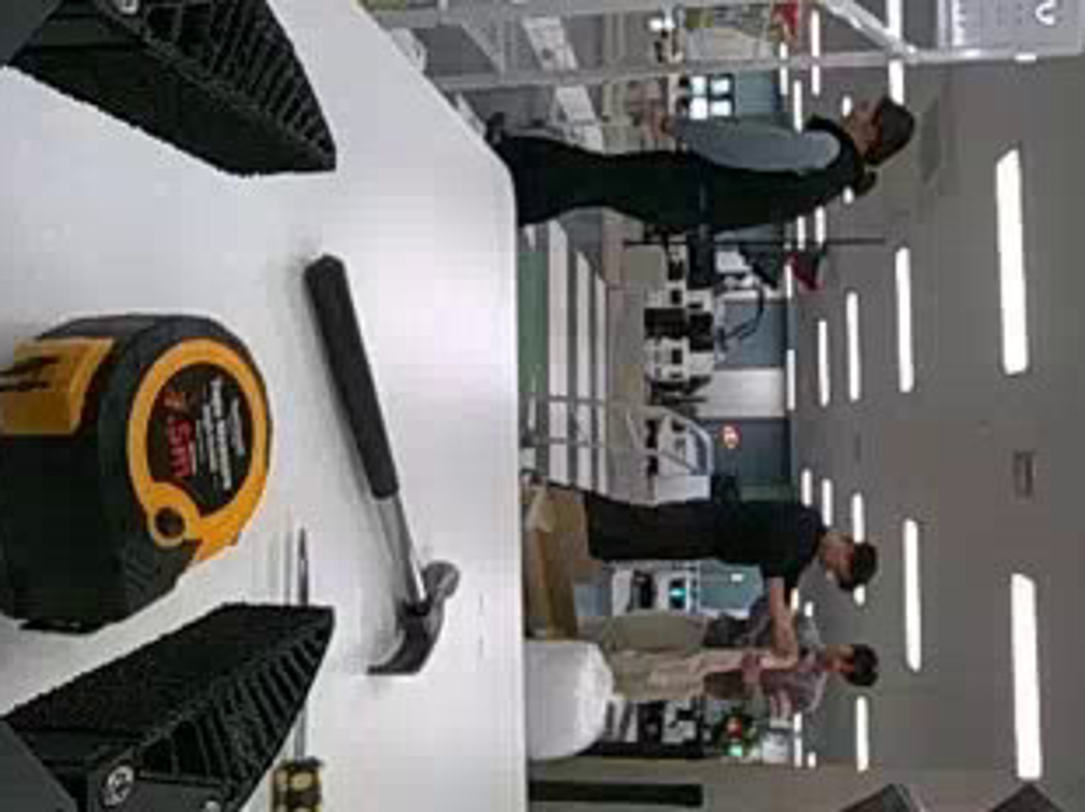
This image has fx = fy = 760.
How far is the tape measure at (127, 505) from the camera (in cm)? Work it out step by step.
True size: about 8.1 cm
Edges: (127, 316), (127, 614)
Apparent size = 614 - 316 = 298 px
Depth = focal length * true size / apparent size = 760 * 8.1 / 298 = 20.7 cm
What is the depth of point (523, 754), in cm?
75.3
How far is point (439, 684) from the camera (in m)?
0.533
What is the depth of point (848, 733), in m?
9.477
